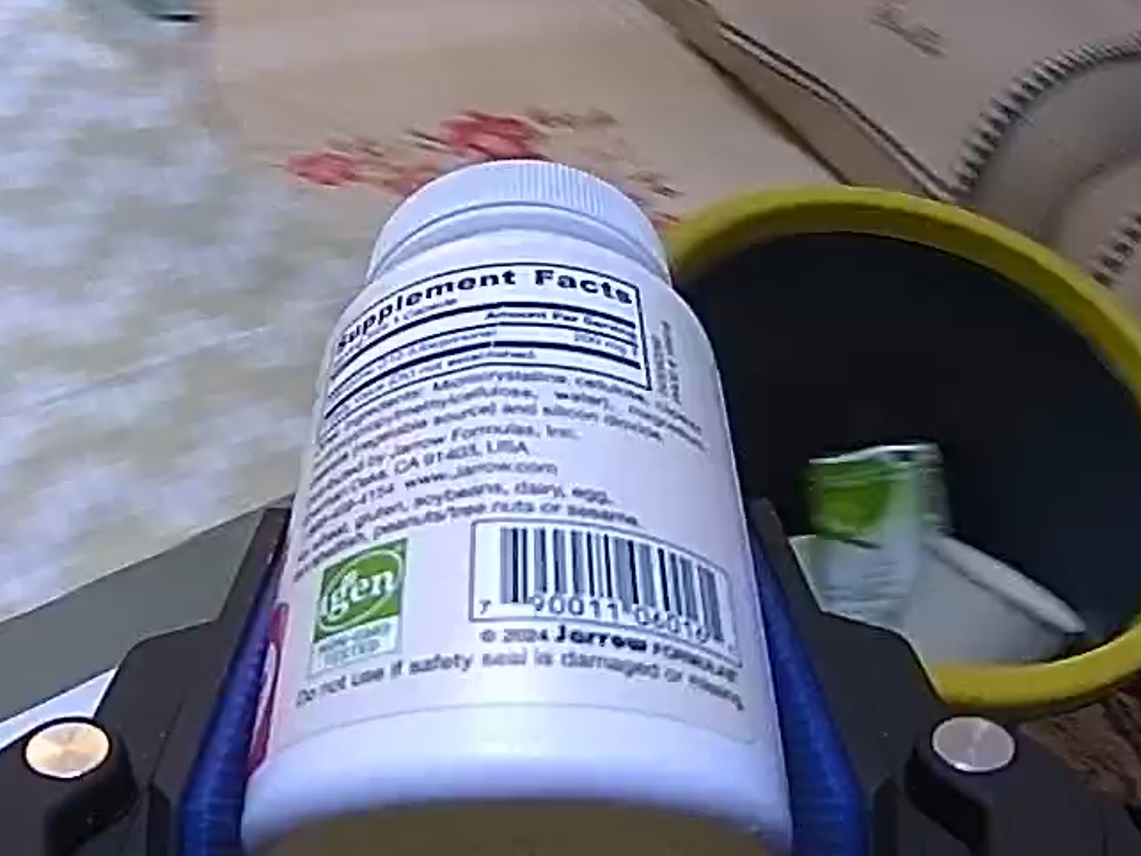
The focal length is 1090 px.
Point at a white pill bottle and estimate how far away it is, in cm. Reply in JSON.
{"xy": [515, 736], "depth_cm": 7.1}
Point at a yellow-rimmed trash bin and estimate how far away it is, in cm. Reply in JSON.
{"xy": [861, 318], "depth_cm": 45.1}
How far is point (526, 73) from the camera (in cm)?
146.7
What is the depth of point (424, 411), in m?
0.10
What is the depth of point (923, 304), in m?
0.45
